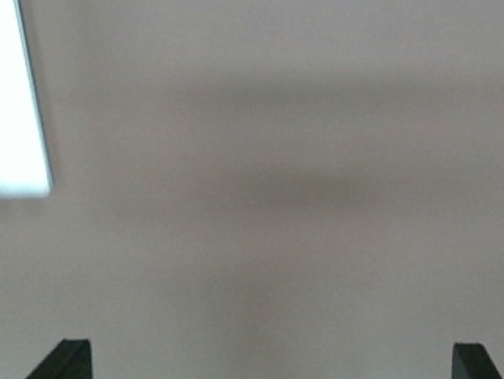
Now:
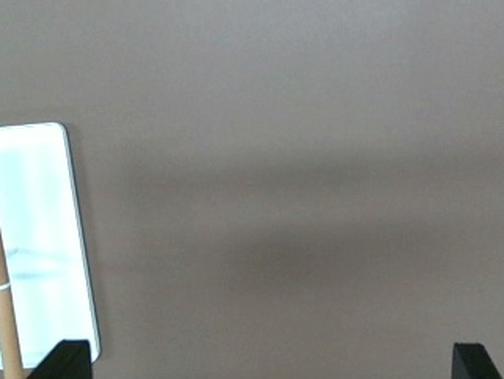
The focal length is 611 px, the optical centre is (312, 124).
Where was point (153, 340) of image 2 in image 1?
[102, 174]
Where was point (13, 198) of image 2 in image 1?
out of view
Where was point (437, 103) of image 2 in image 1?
out of view
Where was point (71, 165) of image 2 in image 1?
out of view
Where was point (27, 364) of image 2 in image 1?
out of view
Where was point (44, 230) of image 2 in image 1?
out of view
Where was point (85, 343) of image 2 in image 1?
on the gripper
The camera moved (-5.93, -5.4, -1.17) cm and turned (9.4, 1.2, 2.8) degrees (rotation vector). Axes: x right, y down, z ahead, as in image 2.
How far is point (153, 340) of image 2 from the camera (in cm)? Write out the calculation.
Same point in image 1: (102, 174)
Lens distortion: small
Without the rotation = (102, 174) rotated by (-9.4, -1.2, -2.8) degrees = (87, 289)
Disparity in x = 87 - 153 = -66 px
Pixels from centre = 87 - 312 = -225 px
Depth = (focal length * move right - pixels from centre * move ahead) / disparity = (611 * (-5.93) - (-225) * (-1.17)) / (-66) = (-3623.23 - 263.25) / (-66) = -3886.48 / (-66) = 58.9 cm
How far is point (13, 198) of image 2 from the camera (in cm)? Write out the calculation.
Same point in image 1: out of view, so can't triangulate
Depth by eye: about 57.5 cm
